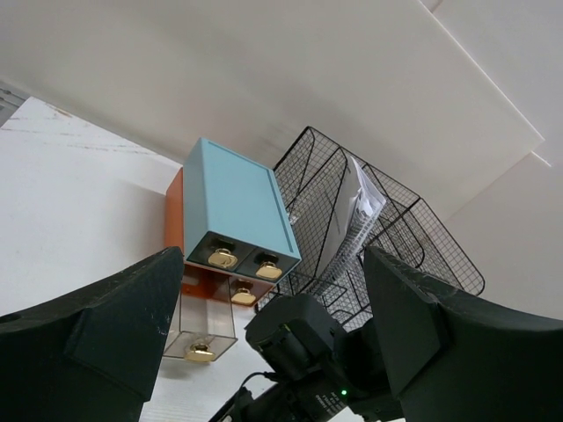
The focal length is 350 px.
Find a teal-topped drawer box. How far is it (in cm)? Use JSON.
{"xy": [237, 229], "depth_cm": 48.8}
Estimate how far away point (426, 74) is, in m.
0.750
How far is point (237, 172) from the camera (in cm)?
59.6
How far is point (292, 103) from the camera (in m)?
0.747
